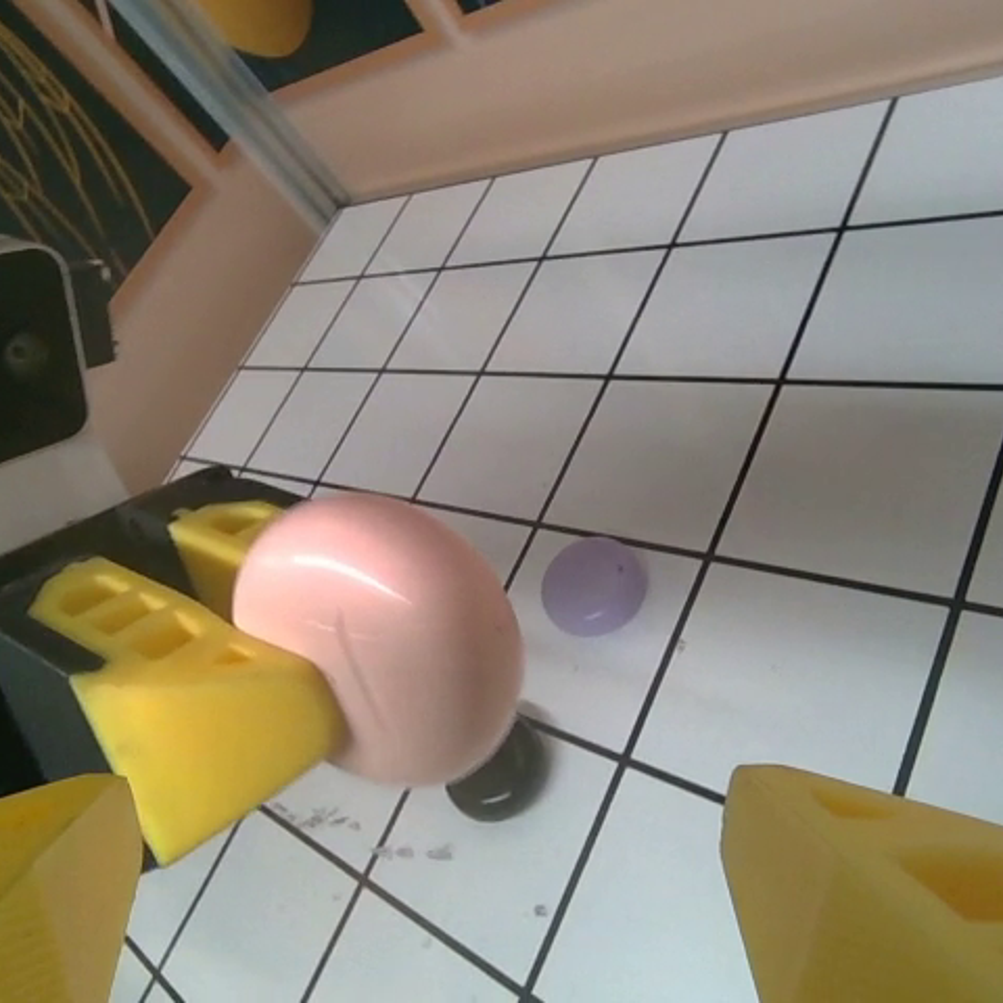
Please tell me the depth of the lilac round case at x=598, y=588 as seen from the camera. Depth: 38.1 cm.
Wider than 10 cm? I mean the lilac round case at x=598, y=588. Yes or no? No
